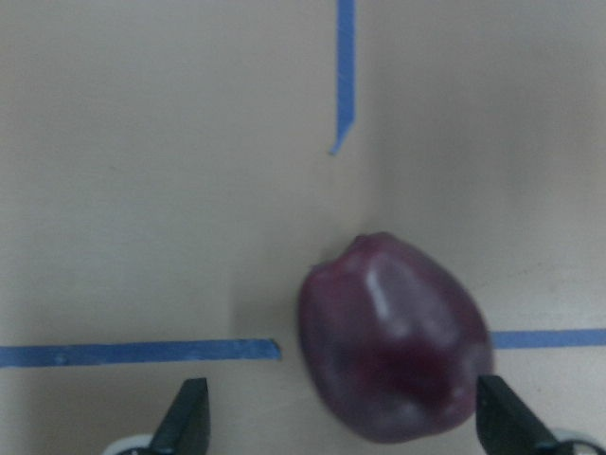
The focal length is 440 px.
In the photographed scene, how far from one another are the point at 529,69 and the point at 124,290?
24.6 centimetres

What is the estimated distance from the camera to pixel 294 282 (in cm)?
22.5

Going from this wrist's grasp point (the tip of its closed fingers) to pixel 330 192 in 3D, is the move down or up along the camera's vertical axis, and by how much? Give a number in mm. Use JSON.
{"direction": "up", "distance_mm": 76}

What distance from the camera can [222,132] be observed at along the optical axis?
218mm

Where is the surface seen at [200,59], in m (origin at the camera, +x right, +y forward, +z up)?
(-0.052, 0.216, 0.084)

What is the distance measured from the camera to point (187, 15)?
21.5 centimetres

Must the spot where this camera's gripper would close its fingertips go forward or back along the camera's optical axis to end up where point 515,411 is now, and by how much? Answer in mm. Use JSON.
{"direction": "back", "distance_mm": 41}

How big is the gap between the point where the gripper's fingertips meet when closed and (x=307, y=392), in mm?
73

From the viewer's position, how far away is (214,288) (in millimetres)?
219

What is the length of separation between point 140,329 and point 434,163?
173mm

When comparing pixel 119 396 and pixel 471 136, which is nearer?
pixel 119 396

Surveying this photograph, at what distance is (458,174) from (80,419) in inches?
8.97

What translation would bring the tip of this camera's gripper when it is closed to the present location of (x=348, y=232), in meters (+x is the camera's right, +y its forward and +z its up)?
(0.010, 0.069, 0.056)

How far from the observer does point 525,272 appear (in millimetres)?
246

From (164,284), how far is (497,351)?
183mm

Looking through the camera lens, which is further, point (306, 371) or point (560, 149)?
point (560, 149)

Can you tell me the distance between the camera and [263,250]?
0.730 ft

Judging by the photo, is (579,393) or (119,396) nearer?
(119,396)

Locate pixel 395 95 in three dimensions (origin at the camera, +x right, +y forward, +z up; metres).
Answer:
(0.048, 0.233, 0.071)

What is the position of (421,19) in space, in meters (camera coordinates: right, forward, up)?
(0.062, 0.234, 0.112)

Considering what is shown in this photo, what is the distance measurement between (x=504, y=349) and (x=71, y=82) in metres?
0.262

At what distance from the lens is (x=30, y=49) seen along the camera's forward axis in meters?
0.204

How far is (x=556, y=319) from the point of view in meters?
0.249

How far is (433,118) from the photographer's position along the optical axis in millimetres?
236

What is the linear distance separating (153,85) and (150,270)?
90 millimetres
